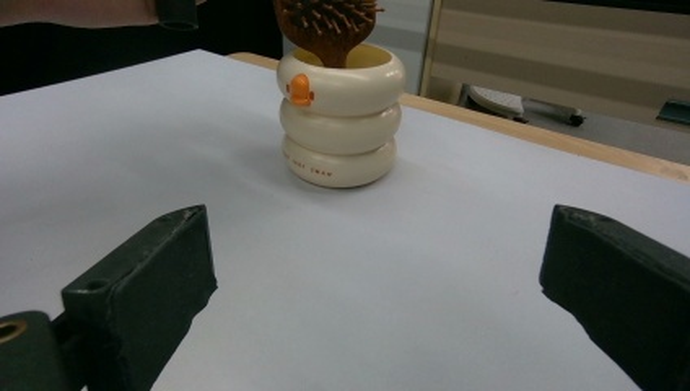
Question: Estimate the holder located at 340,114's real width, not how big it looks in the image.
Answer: Maybe 9.7 centimeters.

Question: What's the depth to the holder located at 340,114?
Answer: Estimated at 25.8 centimeters.

